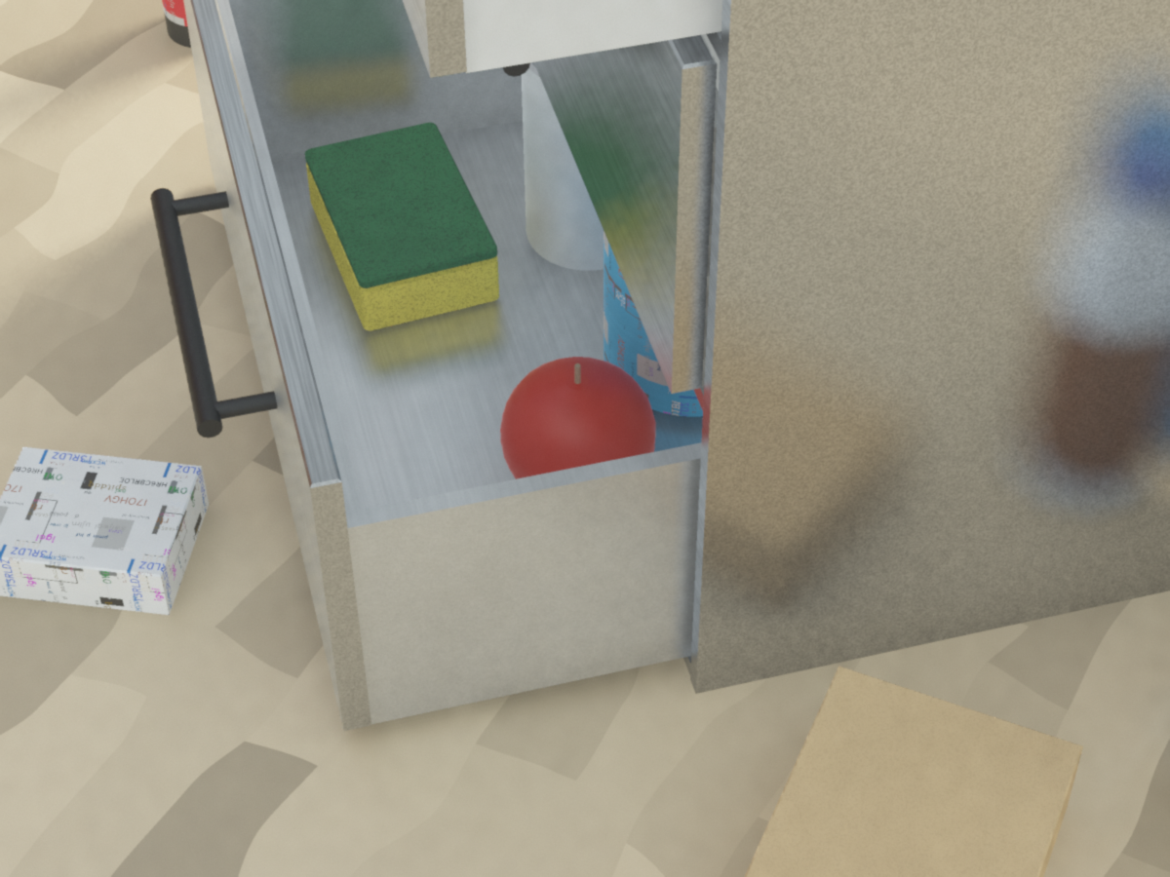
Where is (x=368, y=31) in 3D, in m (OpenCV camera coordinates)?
(-0.112, -0.210, 1.149)

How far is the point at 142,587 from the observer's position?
977 mm

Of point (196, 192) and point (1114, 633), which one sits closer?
point (1114, 633)

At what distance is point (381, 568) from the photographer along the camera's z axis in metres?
0.870

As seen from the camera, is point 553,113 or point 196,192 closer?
point 553,113

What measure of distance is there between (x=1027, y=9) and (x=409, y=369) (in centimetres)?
43.1

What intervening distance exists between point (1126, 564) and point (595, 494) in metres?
0.257

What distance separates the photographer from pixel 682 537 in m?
0.904

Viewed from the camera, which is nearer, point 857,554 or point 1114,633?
point 857,554

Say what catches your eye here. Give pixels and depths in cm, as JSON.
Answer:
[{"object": "box", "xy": [98, 529], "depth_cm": 98.9}]

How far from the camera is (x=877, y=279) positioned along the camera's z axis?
80.7 centimetres

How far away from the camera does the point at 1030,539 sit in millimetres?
943

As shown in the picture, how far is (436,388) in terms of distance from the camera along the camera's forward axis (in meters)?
1.073

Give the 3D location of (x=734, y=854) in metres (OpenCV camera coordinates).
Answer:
(0.061, 0.169, 0.902)

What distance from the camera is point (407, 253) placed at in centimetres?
108.8

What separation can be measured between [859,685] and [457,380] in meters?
0.275

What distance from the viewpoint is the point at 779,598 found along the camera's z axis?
3.039 ft

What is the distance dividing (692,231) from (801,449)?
0.120 m
